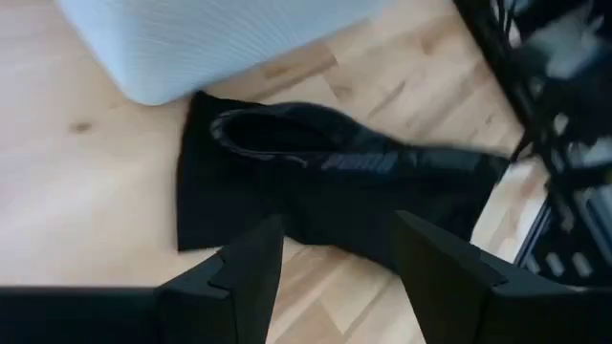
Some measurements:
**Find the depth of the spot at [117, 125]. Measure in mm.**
238 millimetres

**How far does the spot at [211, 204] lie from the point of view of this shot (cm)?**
25.9 centimetres

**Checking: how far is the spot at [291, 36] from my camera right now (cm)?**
27.7 centimetres

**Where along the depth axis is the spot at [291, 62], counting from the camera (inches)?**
13.0 inches

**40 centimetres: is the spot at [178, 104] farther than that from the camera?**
No

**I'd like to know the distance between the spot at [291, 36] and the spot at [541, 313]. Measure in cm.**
27.8 centimetres

